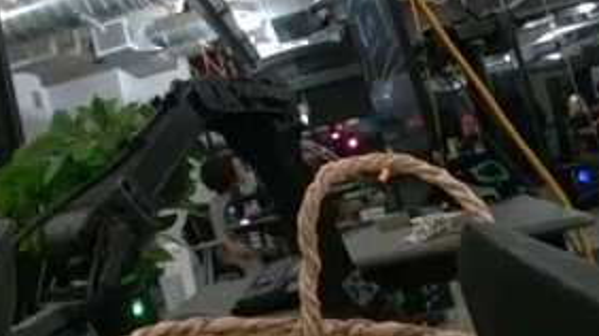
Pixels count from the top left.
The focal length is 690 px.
In this picture, how far from the camera is point (190, 326) (mm)? Roughly is fine.
429 mm
whats closer to the camera point (24, 62) or point (536, 292)
Point (536, 292)
Compared with point (593, 171), is point (292, 128) farther from the camera? Return a boolean.
False
Quick one: depth of point (71, 160) (mm)? Roughly is fine.
602 mm
Distance, point (190, 326) to point (593, 171) (mm)? Roughly is fine.
6061 mm
what is distance between point (24, 62) and point (173, 43)
(in mm) Roughly is fine.
1234 mm
Measure the straight-line distance from point (71, 160) to point (292, 128). (in mm) Roughly is fine.
234 mm
How far does point (173, 43) lie from the point of view of this shot (mm)? Roughly is fine.
5525 mm
